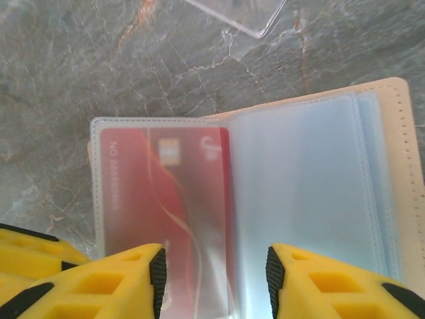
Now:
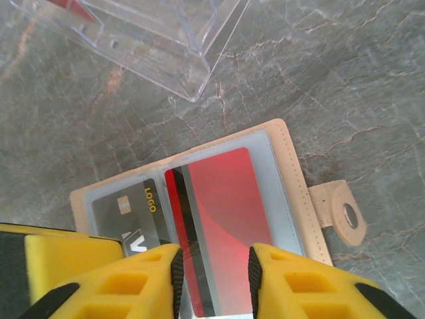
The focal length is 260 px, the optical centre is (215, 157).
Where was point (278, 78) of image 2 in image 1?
[400, 0]
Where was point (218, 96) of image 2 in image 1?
[297, 30]
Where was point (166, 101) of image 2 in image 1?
[218, 36]
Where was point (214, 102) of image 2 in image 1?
[290, 39]
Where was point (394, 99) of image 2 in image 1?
out of view
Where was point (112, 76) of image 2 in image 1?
[145, 1]
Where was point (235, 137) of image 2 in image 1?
[319, 91]
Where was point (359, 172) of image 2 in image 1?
out of view
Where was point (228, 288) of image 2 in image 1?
hidden
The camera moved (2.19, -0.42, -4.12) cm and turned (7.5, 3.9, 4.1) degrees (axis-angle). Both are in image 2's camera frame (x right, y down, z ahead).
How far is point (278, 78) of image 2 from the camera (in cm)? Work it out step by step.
Match in image 1: (400, 0)
Lens distortion: small
Without the rotation = (400, 0) rotated by (-7.5, -3.9, -4.1) degrees = (354, 38)
Parallax in x = 354 − 278 = 76 px
Pixels from centre = 354 − 215 = 139 px
Depth = (focal length × move right − pixels from centre × move ahead) ÷ parallax = (260 × 2.19 − 139 × (-4.12)) ÷ 76 = (569.4 − (-572.68)) ÷ 76 = 1142.08 ÷ 76 = 15.0 cm
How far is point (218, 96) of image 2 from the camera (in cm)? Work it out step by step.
Match in image 1: (297, 30)
Lens distortion: small
Without the rotation = (297, 30) rotated by (-7.5, -3.9, -4.1) degrees = (267, 67)
Parallax in x = 267 − 218 = 49 px
Pixels from centre = 267 − 215 = 52 px
Depth = (focal length × move right − pixels from centre × move ahead) ÷ parallax = (260 × 2.19 − 52 × (-4.12)) ÷ 49 = (569.4 − (-214.24)) ÷ 49 = 783.64 ÷ 49 = 16.0 cm
